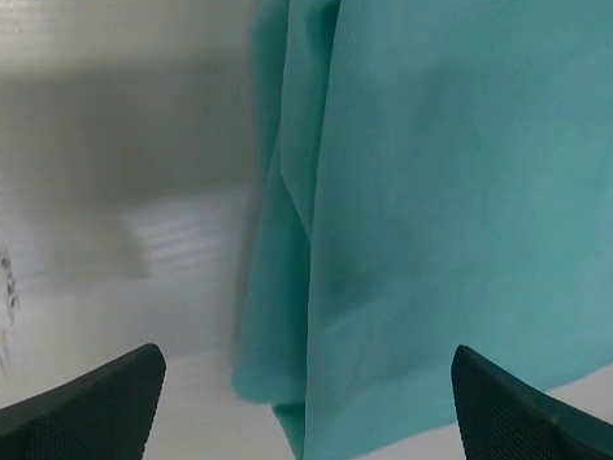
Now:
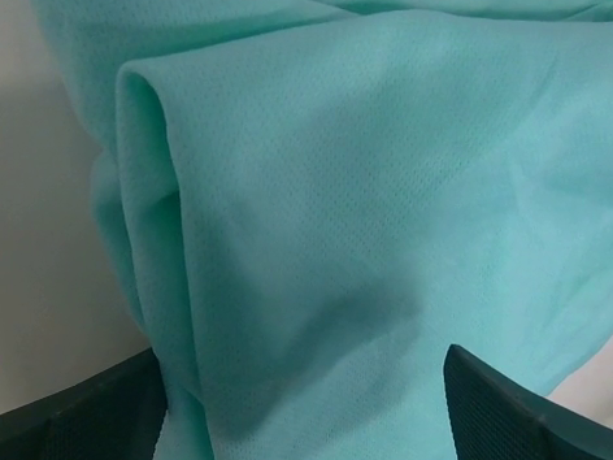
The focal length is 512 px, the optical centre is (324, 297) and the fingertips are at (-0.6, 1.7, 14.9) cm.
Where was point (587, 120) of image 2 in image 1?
out of view
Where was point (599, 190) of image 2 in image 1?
out of view
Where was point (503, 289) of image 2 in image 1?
[608, 207]
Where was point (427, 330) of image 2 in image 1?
[525, 229]
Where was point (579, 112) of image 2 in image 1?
out of view
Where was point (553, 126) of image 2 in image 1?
out of view
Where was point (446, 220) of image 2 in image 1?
[563, 109]
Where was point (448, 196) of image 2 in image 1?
[571, 82]
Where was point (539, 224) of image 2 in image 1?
out of view
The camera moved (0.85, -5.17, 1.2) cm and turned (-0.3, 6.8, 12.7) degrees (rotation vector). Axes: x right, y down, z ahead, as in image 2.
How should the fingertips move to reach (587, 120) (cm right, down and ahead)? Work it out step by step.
Same point in image 1: out of view, so can't triangulate
Estimated depth ≈ 15.7 cm
Right of the camera ≈ 8.2 cm
Down from the camera ≈ -5.5 cm
From the fingertips = (right, down, depth) - fingertips = (8.2, -5.5, 15.7) - (-0.6, 1.7, 14.9) = (8.8, -7.2, 0.8) cm
If I closed now, would that point be between the fingertips? no
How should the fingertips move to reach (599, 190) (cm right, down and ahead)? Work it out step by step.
Same point in image 1: out of view, so can't triangulate
Estimated depth ≈ 19.1 cm
Right of the camera = (x - centre x) · depth / focal length = (599 - 324) · 19.1 / 512 = 10.3 cm
Down from the camera = (y - centre y) · depth / focal length = (190 - 297) · 19.1 / 512 = -4.0 cm
From the fingertips = (right, down, depth) - fingertips = (10.3, -4.0, 19.1) - (-0.6, 1.7, 14.9) = (10.9, -5.7, 4.2) cm
If I closed now, would that point be between the fingertips? no
